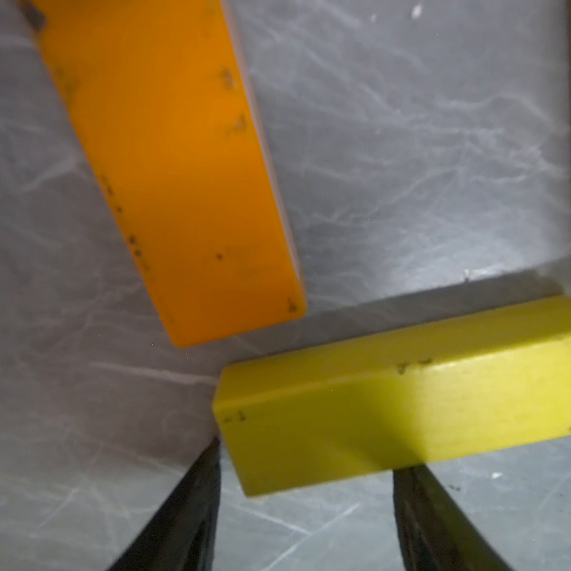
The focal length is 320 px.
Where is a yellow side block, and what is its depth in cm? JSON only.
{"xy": [486, 381], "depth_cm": 7.2}
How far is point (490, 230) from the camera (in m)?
0.075
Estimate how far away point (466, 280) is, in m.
0.079
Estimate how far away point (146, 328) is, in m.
0.079
